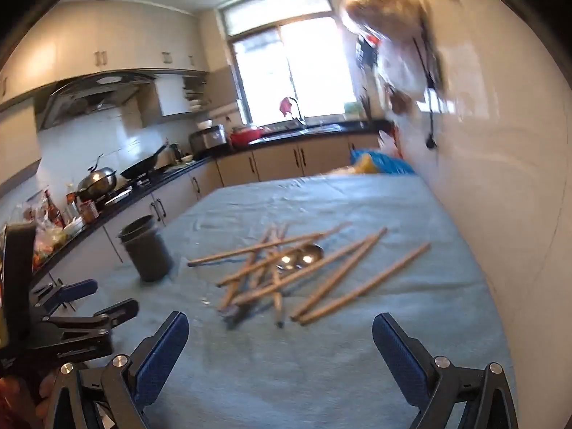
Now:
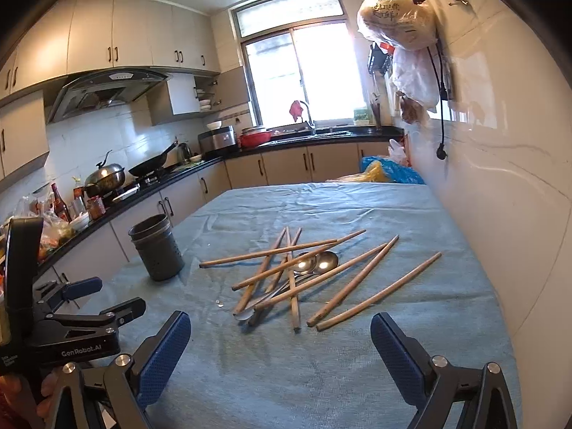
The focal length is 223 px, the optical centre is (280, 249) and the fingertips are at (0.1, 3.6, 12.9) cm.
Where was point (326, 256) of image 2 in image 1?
[311, 250]
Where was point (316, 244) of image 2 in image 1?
[301, 238]
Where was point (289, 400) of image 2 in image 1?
[270, 395]
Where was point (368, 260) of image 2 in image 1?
[354, 253]
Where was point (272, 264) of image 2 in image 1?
[258, 260]
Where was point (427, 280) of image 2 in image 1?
[415, 270]
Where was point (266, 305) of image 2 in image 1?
[250, 300]
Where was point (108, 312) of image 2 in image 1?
[102, 314]
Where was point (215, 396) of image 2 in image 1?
[199, 391]
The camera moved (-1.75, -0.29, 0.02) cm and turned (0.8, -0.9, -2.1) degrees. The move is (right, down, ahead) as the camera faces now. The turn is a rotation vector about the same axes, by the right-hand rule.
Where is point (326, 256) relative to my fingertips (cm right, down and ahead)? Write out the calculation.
Match in image 1: (311, 250)
Lens distortion: small
Corrected for the turn = (311, 250) rotated by (-0.8, 0.9, 2.1) degrees = (314, 254)
Parallax in x = 314 - 326 = -12 px
Pixels from centre = 314 - 280 = 34 px
Depth = (focal length * move right - pixels from centre * move ahead) / parallax = (223 * (-1.75) - 34 * 0.02) / (-12) = (-390.25 - 0.68) / (-12) = -390.93 / (-12) = 32.6 cm
Right of the camera: about 6.9 cm
Down from the camera: about 1.0 cm
From the fingertips = (right, down, depth) - fingertips = (6.9, 1.0, 32.6) - (0.1, 3.6, 12.9) = (6.8, -2.6, 19.7) cm
Between the fingers? no
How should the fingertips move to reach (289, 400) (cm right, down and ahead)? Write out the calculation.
Match in image 1: (270, 395)
Lens distortion: too large to triangulate
Estimated depth: about 16.1 cm
Right of the camera: about 0.8 cm
Down from the camera: about 13.1 cm
From the fingertips = (right, down, depth) - fingertips = (0.8, 13.1, 16.1) - (0.1, 3.6, 12.9) = (0.7, 9.5, 3.2) cm
Between the fingers? no
